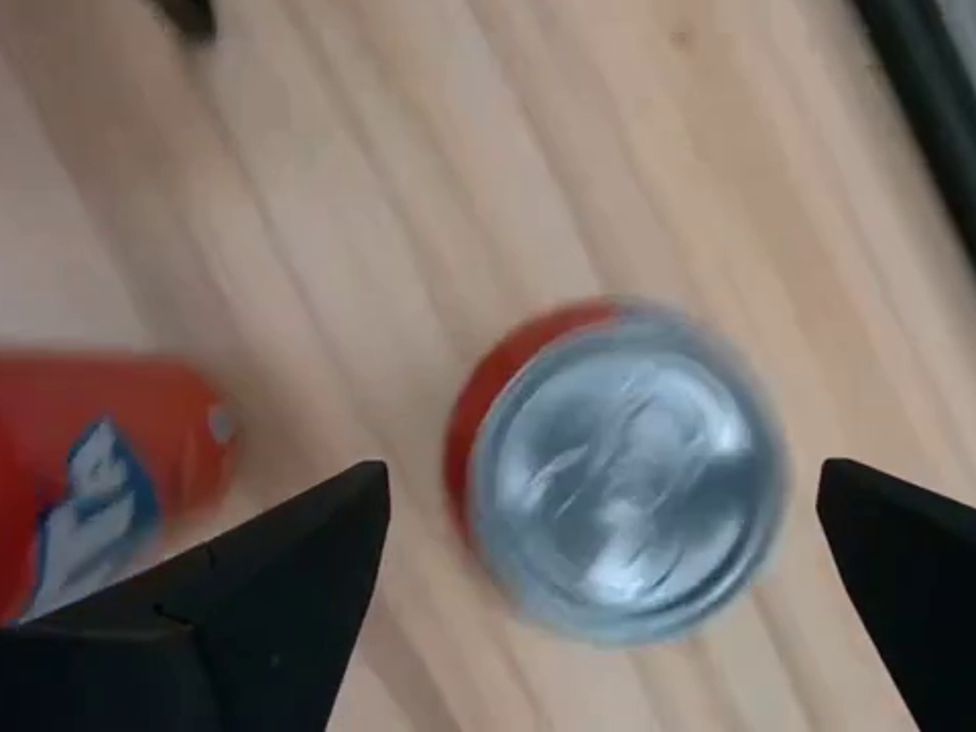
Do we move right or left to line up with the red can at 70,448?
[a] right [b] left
[b]
